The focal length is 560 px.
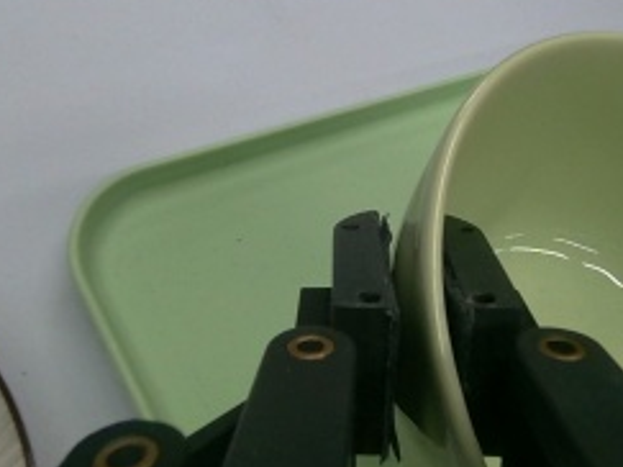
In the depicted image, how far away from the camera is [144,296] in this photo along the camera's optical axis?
0.595 feet

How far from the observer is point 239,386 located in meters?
0.174

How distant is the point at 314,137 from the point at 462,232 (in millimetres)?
153

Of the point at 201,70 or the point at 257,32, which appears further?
the point at 257,32

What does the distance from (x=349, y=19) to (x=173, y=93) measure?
116mm

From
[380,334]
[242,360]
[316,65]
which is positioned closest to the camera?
[380,334]

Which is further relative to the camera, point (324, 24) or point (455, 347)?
point (324, 24)

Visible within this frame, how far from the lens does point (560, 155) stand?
0.402 feet

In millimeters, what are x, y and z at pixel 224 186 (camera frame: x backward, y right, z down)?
(-212, -32, -18)

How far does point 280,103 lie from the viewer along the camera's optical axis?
0.249 metres

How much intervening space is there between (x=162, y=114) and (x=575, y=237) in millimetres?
162

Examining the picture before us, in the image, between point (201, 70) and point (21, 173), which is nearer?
point (21, 173)

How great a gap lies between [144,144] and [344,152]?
0.081 m

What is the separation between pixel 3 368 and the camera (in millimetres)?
161

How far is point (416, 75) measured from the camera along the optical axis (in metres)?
0.287

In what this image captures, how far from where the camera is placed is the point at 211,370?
0.572ft

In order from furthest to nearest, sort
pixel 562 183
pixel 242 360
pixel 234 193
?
1. pixel 234 193
2. pixel 242 360
3. pixel 562 183

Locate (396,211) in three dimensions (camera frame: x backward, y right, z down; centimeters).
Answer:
(-22.9, 3.5, -0.9)

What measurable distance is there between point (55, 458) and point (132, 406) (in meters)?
0.022

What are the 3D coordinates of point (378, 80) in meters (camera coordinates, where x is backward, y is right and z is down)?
(-0.276, 0.034, -0.076)

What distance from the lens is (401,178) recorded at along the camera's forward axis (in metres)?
0.240

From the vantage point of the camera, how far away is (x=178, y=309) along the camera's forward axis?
182mm
